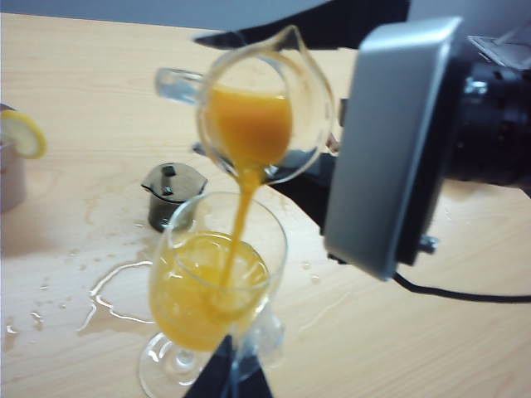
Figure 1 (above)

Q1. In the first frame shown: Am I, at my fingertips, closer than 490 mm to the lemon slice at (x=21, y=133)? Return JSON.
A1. {"result": true}

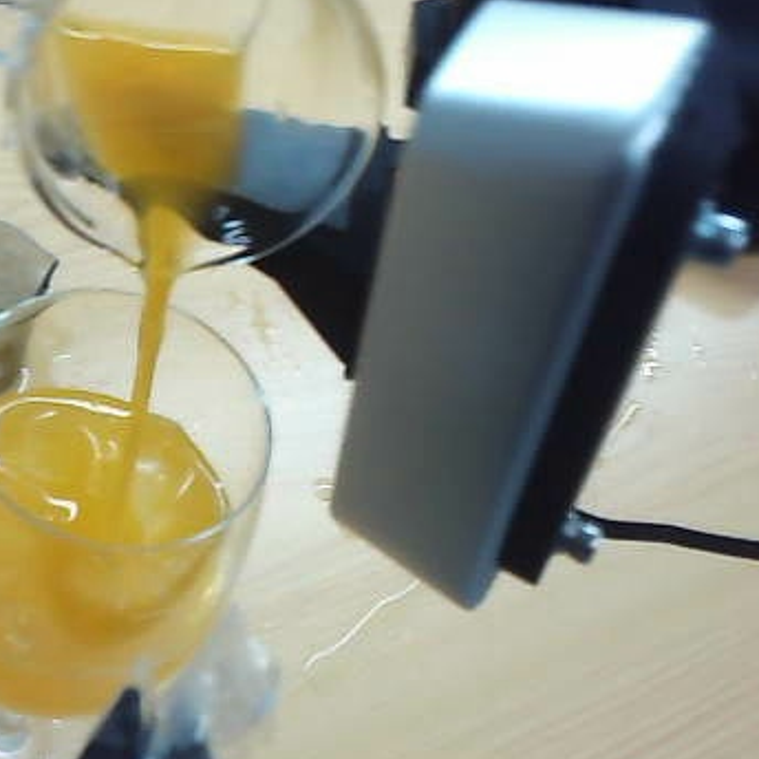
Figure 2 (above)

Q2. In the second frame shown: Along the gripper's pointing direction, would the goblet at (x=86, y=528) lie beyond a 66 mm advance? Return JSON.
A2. {"result": true}

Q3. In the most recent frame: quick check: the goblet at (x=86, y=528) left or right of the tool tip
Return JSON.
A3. {"result": "left"}

